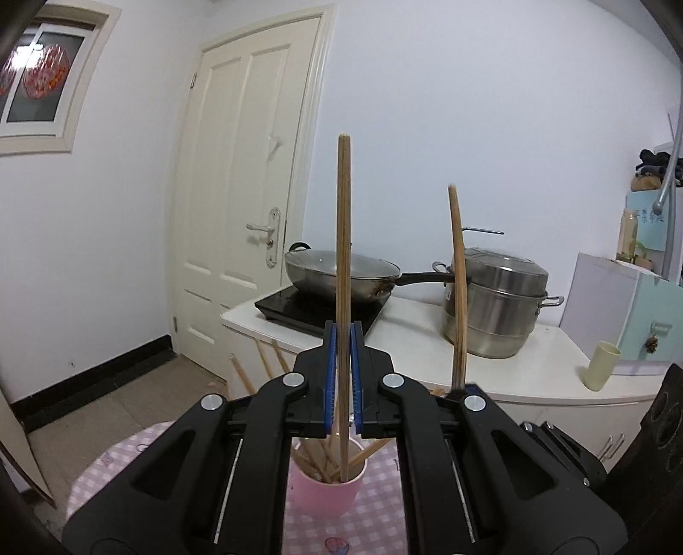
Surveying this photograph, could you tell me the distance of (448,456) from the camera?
0.047 metres

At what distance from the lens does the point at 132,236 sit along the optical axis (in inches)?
44.48

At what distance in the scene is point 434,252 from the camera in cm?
87.6

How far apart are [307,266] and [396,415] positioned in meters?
0.565

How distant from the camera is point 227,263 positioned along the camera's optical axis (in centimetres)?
118.6

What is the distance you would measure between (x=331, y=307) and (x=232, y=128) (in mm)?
992

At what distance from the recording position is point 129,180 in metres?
1.031

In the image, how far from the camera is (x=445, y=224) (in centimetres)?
84.9

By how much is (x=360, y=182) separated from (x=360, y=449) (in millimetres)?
843

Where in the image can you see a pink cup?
(325, 491)

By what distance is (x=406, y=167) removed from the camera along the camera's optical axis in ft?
2.826

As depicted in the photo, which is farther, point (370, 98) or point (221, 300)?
point (221, 300)

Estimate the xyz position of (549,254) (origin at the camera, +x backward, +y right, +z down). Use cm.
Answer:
(-73.3, 73.2, -3.2)

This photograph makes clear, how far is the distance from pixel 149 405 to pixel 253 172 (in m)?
1.307

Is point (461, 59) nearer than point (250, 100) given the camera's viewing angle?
Yes

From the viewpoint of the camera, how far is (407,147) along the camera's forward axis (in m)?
0.847

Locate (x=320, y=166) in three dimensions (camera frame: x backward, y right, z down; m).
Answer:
(-0.959, -0.088, -0.370)

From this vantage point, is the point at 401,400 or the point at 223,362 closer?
the point at 401,400
